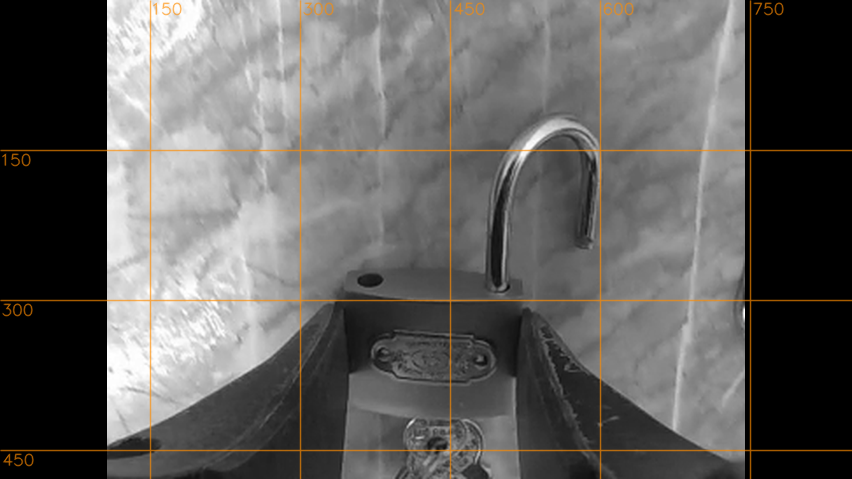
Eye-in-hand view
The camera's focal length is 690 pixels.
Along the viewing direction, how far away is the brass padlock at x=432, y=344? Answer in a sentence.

From where the picture was taken, the brass padlock at x=432, y=344 is about 141 mm away.

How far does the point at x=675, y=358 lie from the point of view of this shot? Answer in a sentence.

The distance from the camera to the point at x=675, y=358 is 169 mm.

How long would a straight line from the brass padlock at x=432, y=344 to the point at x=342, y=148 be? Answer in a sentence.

Taking depth into account, the brass padlock at x=432, y=344 and the point at x=342, y=148 are 44 mm apart.

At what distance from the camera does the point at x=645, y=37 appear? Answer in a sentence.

The point at x=645, y=37 appears at a camera distance of 143 mm.

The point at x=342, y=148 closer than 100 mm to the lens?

no

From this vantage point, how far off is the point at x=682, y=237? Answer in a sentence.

The camera depth at the point at x=682, y=237 is 158 mm.

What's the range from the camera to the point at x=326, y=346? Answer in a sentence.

In camera coordinates, the point at x=326, y=346 has a depth of 118 mm.

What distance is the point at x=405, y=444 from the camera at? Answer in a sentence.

Relative to the camera, the point at x=405, y=444 sits at a depth of 165 mm.

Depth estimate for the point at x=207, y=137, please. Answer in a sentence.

The point at x=207, y=137 lies at roughly 139 mm from the camera.

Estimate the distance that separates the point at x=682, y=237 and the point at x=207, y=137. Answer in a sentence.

The segment joining the point at x=682, y=237 and the point at x=207, y=137 has a length of 107 mm.

